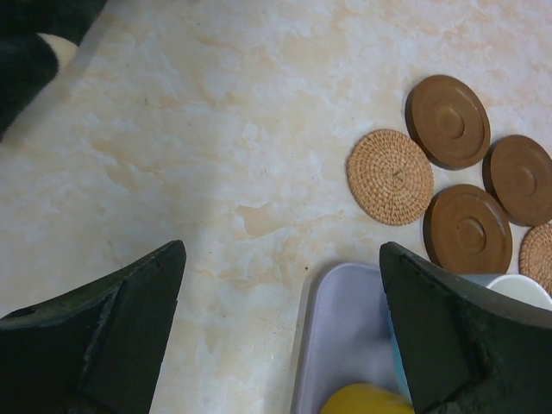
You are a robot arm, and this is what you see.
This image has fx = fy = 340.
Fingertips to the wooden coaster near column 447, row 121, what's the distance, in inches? About 12.0 in straight-line.
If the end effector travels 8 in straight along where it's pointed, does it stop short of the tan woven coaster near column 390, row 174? nope
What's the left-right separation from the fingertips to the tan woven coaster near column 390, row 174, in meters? I'd say 0.105 m right.
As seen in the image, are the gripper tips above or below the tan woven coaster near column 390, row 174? The gripper tips appear below the tan woven coaster near column 390, row 174 in the image.
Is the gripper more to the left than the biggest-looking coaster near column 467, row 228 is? yep
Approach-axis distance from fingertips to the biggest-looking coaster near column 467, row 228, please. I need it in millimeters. 129 mm.
